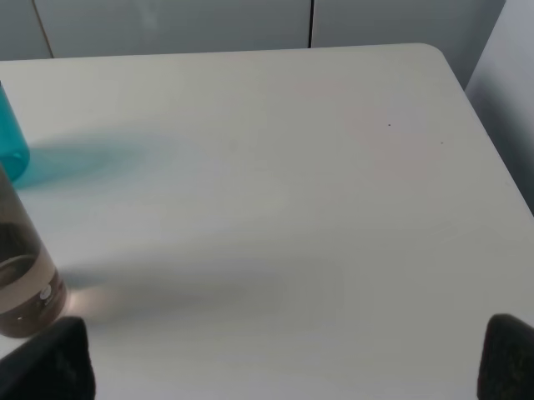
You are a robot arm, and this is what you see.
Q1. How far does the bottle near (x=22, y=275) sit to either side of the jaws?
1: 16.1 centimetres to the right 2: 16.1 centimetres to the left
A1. 2

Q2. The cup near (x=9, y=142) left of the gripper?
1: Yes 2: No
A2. 1

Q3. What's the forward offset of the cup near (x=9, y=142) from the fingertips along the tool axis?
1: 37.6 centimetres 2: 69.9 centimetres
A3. 1

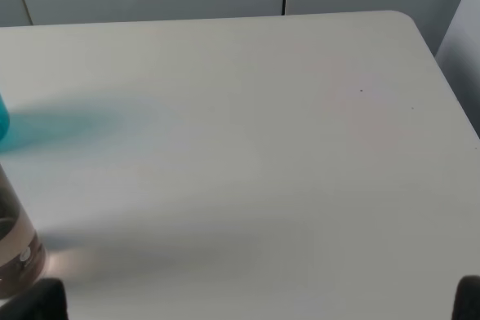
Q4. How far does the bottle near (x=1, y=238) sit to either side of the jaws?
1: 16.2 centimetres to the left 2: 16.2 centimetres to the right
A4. 1

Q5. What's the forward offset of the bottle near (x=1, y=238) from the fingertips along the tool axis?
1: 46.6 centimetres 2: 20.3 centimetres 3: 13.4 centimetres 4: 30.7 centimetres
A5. 2

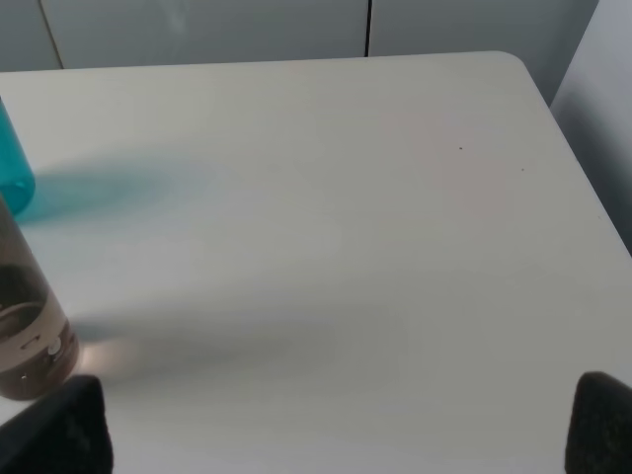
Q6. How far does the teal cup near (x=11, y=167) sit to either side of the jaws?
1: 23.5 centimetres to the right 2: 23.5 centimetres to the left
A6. 2

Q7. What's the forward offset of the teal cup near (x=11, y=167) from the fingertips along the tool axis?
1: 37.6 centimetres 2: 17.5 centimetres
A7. 1

